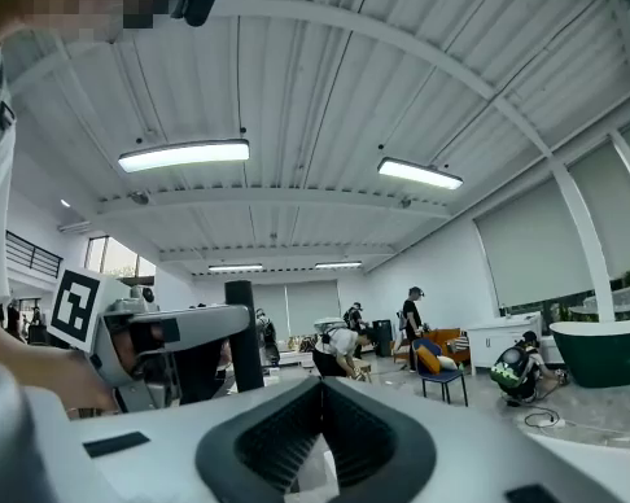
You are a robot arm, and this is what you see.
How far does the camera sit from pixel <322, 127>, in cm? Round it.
168 centimetres.
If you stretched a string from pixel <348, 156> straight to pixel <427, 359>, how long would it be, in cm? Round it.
233 centimetres.
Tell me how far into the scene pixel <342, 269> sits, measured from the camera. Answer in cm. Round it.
480 centimetres.
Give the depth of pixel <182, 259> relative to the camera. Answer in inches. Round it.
138 inches.
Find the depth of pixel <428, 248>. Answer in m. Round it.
3.72 metres.
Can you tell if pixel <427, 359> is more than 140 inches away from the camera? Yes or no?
No.
